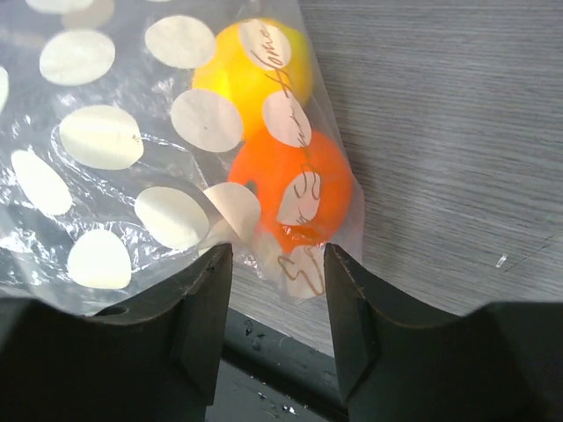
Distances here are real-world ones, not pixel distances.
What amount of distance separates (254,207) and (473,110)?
137 mm

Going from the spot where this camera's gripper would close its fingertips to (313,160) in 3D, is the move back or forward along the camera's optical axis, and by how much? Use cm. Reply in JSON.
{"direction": "forward", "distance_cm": 2.5}

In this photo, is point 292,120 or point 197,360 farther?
point 292,120

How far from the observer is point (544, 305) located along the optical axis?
0.035 metres

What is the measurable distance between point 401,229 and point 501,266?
0.187 feet

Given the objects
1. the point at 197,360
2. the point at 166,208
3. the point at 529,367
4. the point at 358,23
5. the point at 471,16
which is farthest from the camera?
the point at 358,23

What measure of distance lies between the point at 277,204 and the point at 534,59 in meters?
0.157

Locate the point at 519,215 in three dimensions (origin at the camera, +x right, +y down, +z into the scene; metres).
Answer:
(0.128, 0.003, 0.185)

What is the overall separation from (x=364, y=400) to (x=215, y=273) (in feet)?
0.186

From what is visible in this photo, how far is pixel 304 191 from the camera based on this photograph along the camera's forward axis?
170 mm

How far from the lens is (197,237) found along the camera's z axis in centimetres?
16.1

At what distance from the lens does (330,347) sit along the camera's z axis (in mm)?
234

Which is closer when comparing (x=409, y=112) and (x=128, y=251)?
(x=128, y=251)

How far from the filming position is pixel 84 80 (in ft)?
0.562

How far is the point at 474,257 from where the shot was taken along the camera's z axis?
0.639ft

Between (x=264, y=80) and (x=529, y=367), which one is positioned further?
(x=264, y=80)

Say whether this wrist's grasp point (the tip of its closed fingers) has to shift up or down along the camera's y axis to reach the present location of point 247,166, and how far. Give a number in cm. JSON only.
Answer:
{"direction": "up", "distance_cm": 3.9}

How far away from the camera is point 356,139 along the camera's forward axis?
0.223 metres

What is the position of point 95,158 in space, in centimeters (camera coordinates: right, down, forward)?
(-9.0, -2.5, 16.4)

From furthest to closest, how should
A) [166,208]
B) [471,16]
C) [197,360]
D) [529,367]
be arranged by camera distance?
[471,16] > [166,208] > [197,360] > [529,367]

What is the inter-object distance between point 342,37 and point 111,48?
14.1 cm

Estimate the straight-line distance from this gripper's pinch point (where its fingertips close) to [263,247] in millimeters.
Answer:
15

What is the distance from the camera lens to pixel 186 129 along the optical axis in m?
0.165

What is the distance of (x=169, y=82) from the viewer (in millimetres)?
170

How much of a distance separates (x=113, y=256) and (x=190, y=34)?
119 mm

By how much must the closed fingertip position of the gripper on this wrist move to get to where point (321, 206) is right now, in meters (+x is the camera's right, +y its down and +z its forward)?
(0.022, -0.020, 0.026)

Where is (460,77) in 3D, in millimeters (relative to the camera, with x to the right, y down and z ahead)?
(102, -76, 196)
